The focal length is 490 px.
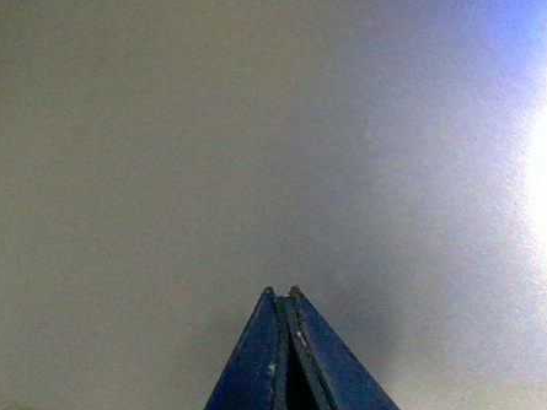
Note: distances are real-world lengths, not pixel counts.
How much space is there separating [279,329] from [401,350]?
46mm

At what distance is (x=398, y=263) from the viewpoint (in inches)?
4.74

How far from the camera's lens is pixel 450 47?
0.121 m

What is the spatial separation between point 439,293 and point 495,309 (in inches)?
0.47

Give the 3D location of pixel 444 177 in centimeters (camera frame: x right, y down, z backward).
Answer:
(4.0, -0.6, -11.9)

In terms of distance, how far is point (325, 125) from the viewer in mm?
128

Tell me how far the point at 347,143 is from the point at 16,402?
0.142 meters

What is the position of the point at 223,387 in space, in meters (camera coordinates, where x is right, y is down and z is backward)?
(-0.007, 0.026, -0.071)

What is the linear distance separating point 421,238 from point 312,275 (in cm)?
2.8

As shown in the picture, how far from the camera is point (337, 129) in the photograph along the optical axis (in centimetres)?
12.7

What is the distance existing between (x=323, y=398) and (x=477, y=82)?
8.3cm

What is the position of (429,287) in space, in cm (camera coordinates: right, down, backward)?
(3.6, 1.9, -11.8)

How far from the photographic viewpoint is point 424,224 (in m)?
0.119

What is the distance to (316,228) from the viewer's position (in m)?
0.127

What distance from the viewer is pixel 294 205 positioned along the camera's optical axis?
12.9cm

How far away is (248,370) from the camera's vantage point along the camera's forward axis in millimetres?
74

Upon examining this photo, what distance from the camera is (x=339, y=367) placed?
77 mm

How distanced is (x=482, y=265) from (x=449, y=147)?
2.8cm
